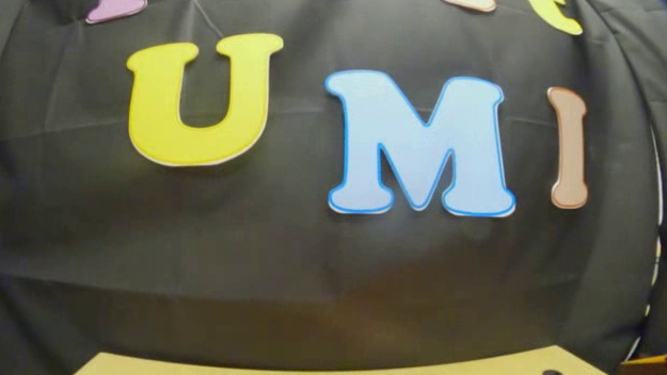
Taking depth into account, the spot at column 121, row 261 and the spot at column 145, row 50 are 575 millimetres apart.
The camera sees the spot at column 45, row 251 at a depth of 562 millimetres.
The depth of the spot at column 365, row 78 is 712 millimetres.
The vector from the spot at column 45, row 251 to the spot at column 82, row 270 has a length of 122 millimetres.
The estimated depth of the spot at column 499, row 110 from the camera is 743 millimetres.
